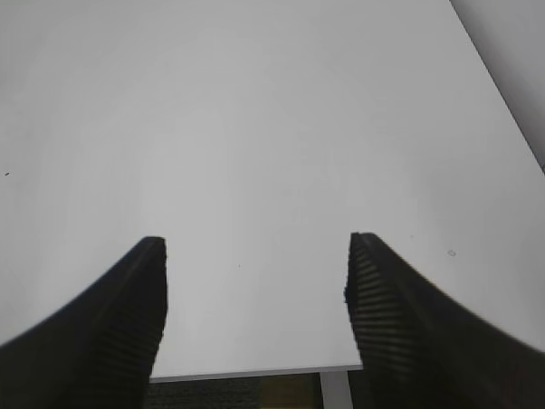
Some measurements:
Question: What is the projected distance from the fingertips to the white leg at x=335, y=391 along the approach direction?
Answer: Around 18.1 cm.

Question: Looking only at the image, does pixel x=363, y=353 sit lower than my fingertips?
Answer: Yes.

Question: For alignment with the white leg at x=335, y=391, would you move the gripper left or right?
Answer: Right.

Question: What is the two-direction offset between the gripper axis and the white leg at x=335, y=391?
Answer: 6.9 cm right, then 26.7 cm down.

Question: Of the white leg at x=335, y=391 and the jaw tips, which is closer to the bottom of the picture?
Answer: The white leg at x=335, y=391.

